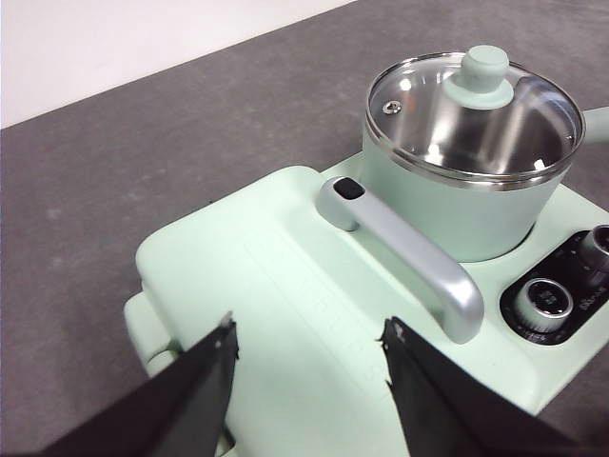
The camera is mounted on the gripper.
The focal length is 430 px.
(1) How far away along the pointing direction is the lid from the gripper fingertips?
1: 79 mm
2: 131 mm
3: 218 mm
4: 48 mm
Solution: 3
(2) Sideways distance, fingertips to the lid?
1: 127 mm to the left
2: 127 mm to the right
Solution: 2
(3) Please say distance from gripper finger tip until the knob at (544, 304).
1: 236 mm
2: 610 mm
3: 379 mm
4: 147 mm
Solution: 1
